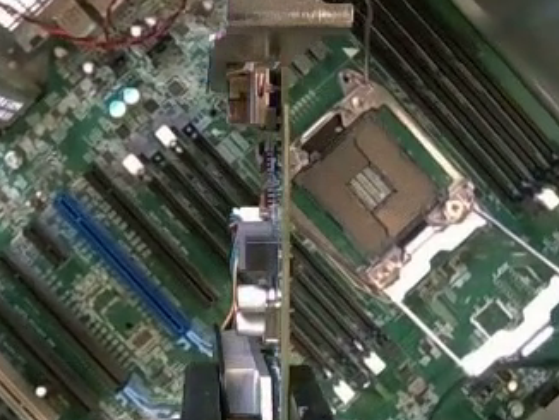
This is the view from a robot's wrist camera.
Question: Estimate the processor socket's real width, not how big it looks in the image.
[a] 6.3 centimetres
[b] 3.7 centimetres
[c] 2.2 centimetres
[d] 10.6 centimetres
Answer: a

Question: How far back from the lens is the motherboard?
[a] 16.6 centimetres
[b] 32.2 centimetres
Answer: b

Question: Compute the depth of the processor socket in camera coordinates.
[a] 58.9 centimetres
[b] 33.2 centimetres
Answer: b

